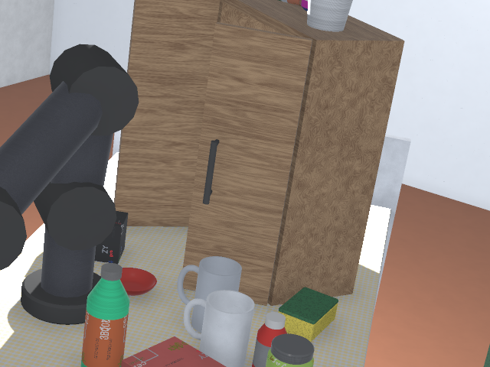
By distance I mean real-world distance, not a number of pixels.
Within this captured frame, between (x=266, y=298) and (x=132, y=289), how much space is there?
0.762 feet

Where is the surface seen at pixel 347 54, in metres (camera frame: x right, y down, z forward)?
(0.165, -0.208, 1.600)

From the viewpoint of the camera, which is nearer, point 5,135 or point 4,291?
point 4,291

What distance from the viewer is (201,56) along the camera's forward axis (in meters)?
1.853

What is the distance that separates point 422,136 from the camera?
430.6 cm

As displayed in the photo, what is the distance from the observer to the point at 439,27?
4.141m

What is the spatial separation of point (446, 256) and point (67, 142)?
2.573m

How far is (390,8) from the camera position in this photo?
421.9cm

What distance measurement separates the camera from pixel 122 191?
1917mm

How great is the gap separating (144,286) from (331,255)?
335 mm

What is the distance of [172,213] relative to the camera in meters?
1.966

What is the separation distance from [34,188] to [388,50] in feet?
2.100

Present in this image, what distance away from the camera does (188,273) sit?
173.1 centimetres

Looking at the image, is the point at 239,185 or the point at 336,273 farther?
the point at 336,273

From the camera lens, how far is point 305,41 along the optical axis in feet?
5.103

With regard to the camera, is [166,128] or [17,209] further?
[166,128]

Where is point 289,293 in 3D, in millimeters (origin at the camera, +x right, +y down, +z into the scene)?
(77, 193, 1744)
